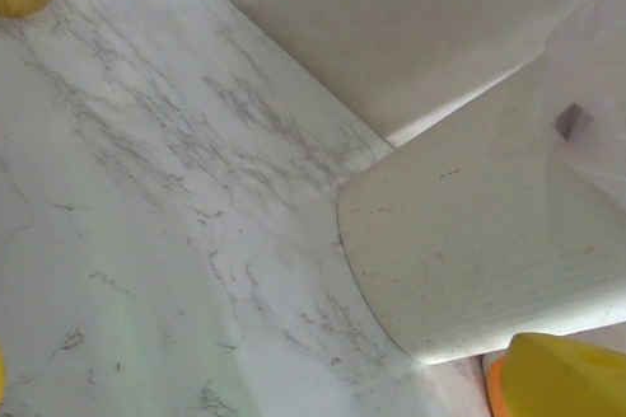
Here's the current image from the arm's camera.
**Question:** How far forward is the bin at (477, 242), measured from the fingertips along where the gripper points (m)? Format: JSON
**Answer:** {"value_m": 0.270}

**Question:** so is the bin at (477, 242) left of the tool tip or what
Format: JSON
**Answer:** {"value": false}

